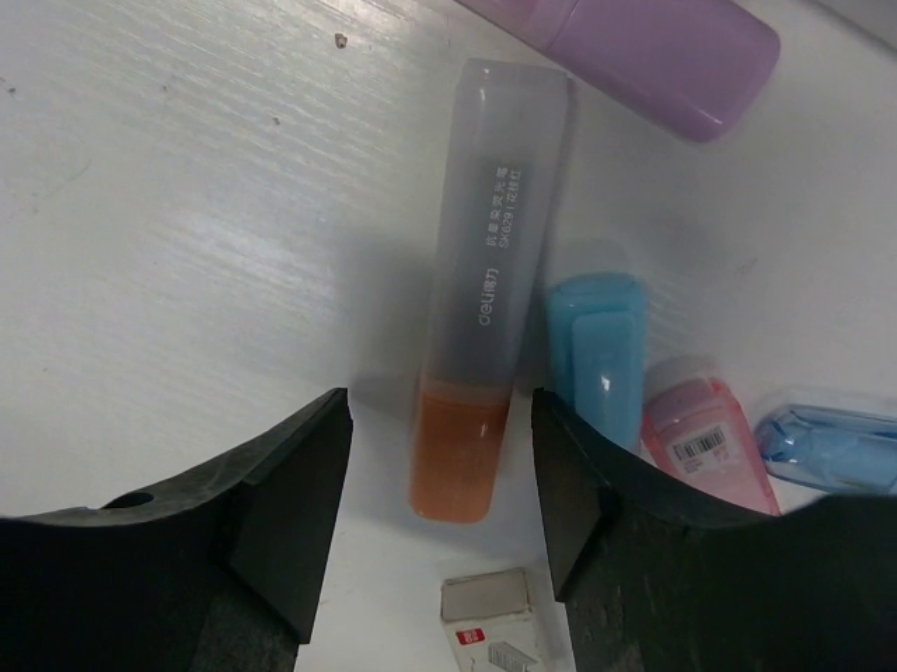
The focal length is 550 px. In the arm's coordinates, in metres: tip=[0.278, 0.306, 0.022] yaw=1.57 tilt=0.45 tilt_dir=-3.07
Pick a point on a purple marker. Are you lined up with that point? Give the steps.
Purple marker: pixel (687, 63)
Where the gripper would land: (439, 402)
Error right in the image ≈ 0.049 m
Error up in the image ≈ 0.083 m
Image right, in the arm's axes = (cos(yaw), sin(yaw)) = (cos(1.57), sin(1.57)) = (0.001, 1.000)
Image up, in the arm's axes = (-sin(yaw), cos(yaw)) = (-1.000, 0.001)
Move = error right · image right + error up · image up = 0.049 · (0.001, 1.000) + 0.083 · (-1.000, 0.001) = (-0.083, 0.049) m
Target = tip + move = (0.278, 0.306) + (-0.083, 0.049) = (0.195, 0.355) m
Distance to move = √((-0.083)² + 0.049²) = 0.096 m
Lined up (within 0.02 m)? 0.096 ≥ 0.02, so no
